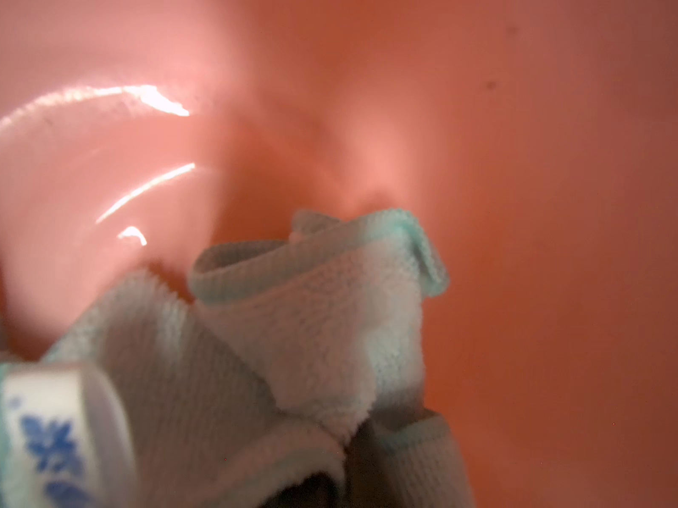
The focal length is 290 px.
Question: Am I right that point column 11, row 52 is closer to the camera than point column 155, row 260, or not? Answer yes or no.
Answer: Yes

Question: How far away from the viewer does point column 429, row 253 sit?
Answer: 84 mm

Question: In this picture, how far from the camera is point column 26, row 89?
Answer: 63 mm

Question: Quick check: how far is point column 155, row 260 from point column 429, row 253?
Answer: 84 mm

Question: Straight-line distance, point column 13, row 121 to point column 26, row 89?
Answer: 9 mm

